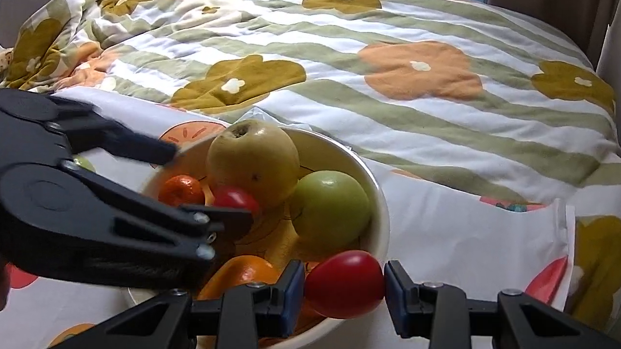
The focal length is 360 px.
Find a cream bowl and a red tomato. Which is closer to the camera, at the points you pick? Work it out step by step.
Cream bowl: at (381, 200), depth ≈ 25.0 cm
Red tomato: at (345, 283), depth ≈ 13.2 cm
Compare the depths: 13.2 < 25.0
Answer: red tomato
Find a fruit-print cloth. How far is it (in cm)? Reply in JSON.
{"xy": [473, 225], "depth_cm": 27.8}
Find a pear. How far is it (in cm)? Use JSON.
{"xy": [253, 162], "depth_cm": 24.8}
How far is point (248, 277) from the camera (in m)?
0.194
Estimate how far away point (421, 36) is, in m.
0.868
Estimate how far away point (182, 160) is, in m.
0.290
